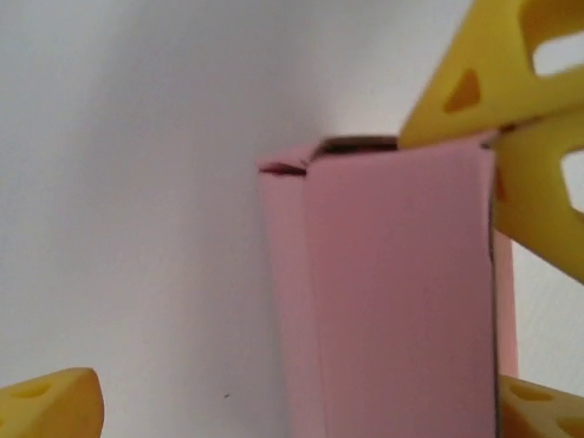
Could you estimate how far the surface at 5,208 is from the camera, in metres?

0.183 metres.

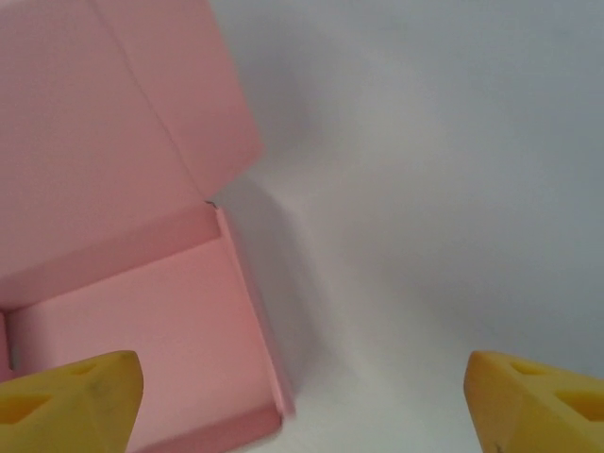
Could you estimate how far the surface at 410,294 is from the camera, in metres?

0.205 metres.

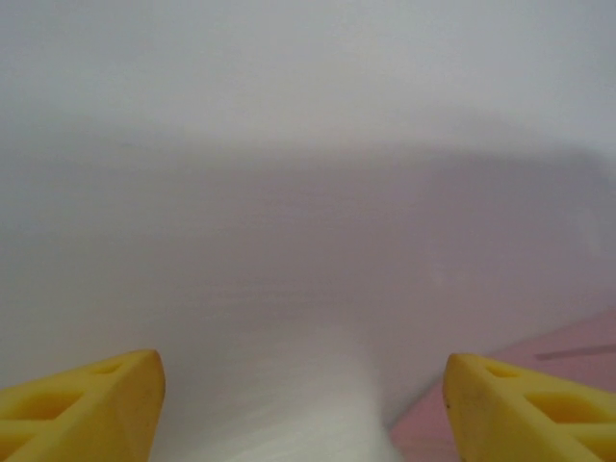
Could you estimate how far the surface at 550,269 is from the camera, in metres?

0.220 metres.

